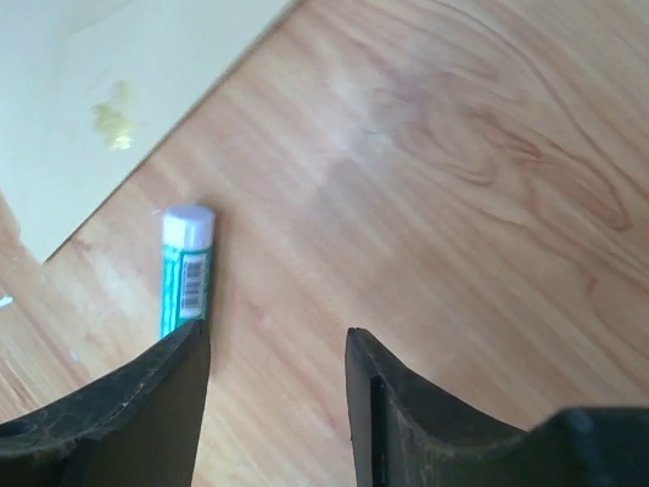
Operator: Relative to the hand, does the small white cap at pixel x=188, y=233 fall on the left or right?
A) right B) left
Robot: B
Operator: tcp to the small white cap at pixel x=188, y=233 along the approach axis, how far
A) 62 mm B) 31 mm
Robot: A
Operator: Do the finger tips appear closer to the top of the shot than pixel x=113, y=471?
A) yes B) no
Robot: A
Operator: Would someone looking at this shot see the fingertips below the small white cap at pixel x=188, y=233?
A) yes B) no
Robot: A
